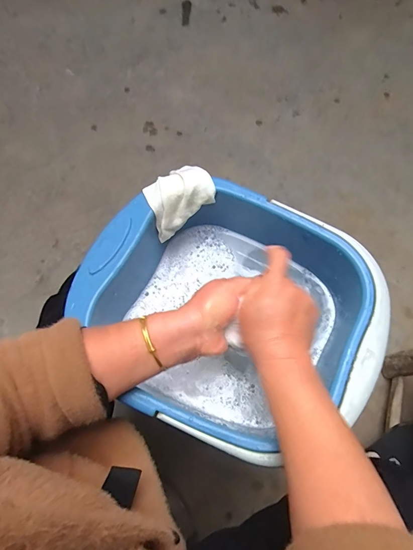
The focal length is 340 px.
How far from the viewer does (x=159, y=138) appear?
1.15 m

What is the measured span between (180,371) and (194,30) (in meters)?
1.50

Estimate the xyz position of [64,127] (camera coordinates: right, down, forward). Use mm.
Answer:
(-501, -519, 1190)

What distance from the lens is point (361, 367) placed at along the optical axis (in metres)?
0.37

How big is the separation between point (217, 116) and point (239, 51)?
360 millimetres

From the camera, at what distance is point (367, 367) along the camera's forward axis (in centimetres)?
37.1

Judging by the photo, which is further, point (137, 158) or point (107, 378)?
point (137, 158)

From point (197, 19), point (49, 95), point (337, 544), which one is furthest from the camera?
point (197, 19)

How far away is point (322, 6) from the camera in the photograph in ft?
4.74

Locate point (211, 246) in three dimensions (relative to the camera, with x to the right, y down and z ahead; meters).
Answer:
(0.009, -0.046, 0.554)

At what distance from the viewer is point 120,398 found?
375 mm

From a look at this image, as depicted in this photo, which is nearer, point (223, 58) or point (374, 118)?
point (374, 118)

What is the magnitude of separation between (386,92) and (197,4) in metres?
0.92

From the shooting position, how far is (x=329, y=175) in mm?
1046

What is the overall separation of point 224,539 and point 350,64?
4.808 feet

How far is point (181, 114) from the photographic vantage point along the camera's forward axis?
1201mm

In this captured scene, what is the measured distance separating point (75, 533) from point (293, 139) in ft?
3.81

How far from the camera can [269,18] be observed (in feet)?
4.75

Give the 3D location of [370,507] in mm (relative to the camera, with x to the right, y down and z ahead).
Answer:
(119, 168, 245)

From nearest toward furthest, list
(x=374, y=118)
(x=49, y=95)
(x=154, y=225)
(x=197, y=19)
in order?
(x=154, y=225), (x=374, y=118), (x=49, y=95), (x=197, y=19)

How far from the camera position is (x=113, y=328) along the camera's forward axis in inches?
13.88

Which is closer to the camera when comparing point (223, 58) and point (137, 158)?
point (137, 158)

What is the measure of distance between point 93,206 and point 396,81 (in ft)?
3.79
